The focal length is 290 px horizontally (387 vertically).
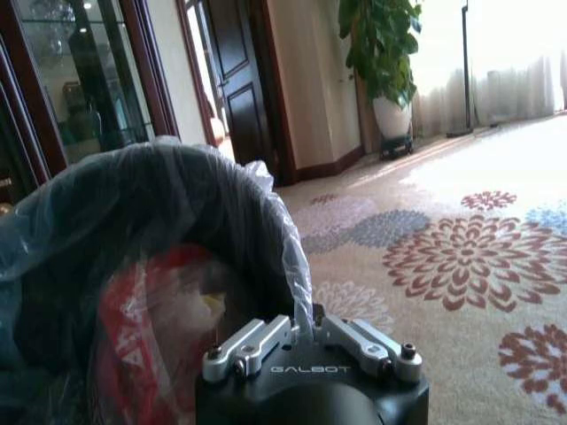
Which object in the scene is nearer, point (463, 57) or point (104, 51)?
point (104, 51)

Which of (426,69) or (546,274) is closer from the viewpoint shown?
(546,274)

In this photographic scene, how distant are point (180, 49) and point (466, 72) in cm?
235.2

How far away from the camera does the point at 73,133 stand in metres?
1.16

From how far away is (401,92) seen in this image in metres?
2.32

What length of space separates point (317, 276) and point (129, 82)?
3.564 ft

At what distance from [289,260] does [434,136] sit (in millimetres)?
3089

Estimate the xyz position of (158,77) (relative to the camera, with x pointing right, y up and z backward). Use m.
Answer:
(-0.564, 0.467, -1.267)

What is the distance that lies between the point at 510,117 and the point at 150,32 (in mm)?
2798

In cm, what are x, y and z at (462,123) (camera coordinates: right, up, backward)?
(165.8, 67.0, -269.0)

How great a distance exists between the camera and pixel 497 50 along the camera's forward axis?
7.980 feet

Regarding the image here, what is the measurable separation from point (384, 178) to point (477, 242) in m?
1.08

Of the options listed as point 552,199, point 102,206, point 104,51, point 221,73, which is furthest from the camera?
point 221,73

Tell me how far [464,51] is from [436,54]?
31.1 cm

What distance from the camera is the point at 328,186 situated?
7.711ft

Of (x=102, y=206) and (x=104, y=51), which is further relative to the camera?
(x=104, y=51)

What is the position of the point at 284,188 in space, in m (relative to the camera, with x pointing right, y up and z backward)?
(-0.013, 0.219, -2.780)

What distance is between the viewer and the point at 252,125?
2.93 m

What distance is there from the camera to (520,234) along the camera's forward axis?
992 mm

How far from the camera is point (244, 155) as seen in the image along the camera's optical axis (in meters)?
3.13

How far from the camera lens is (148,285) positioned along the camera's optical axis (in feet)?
0.70

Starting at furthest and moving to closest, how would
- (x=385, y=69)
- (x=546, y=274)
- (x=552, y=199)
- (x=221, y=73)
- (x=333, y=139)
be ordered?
(x=221, y=73) → (x=333, y=139) → (x=385, y=69) → (x=552, y=199) → (x=546, y=274)

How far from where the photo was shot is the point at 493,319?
71.5 centimetres
